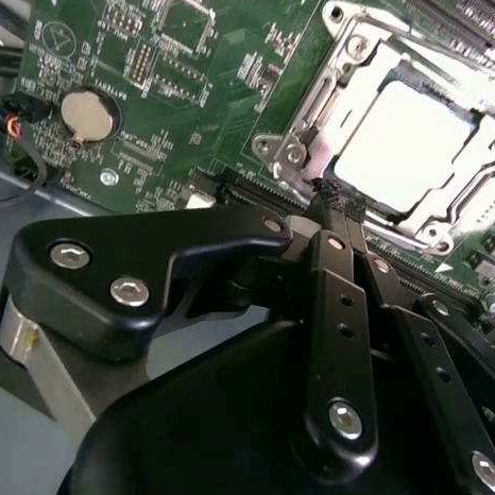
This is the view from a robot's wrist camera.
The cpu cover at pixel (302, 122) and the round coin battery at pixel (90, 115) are 8.3 cm apart.
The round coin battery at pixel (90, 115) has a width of 2.2 cm.
